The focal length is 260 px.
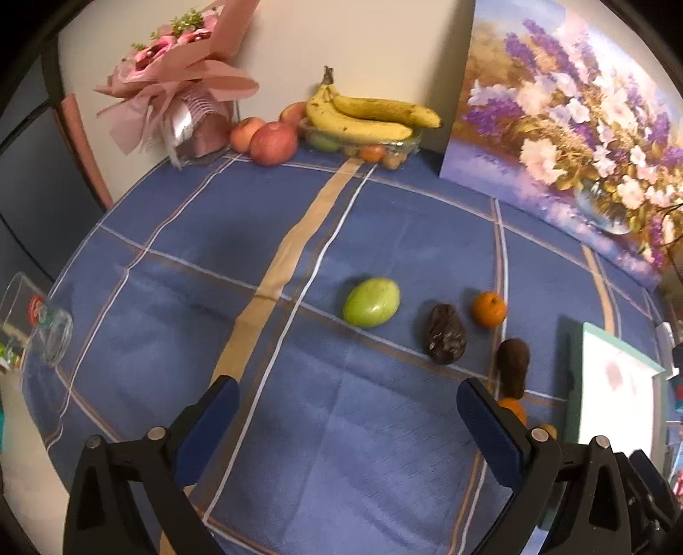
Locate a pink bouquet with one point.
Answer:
(184,86)

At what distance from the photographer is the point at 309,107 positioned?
0.325 meters

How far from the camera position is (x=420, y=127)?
322mm

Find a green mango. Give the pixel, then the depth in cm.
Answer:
[372, 302], 20.9 cm

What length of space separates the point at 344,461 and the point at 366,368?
0.258ft

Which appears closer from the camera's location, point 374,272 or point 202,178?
point 374,272

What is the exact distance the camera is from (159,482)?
1.65 inches

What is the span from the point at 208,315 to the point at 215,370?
0.184 ft

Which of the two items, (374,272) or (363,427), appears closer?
(363,427)

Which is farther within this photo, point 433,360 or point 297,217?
point 297,217

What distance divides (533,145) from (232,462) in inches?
20.58

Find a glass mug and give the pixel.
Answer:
(41, 325)

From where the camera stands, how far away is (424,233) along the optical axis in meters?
0.289

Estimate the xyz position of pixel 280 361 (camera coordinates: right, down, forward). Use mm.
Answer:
(-54, 51, 209)

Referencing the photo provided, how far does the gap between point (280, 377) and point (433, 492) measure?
156 mm

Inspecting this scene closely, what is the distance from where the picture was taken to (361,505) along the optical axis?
0.498 feet

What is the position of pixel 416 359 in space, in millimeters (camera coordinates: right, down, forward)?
(61, 51, 215)

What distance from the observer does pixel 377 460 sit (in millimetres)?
171

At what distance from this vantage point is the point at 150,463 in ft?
0.154

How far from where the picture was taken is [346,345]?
0.719 feet
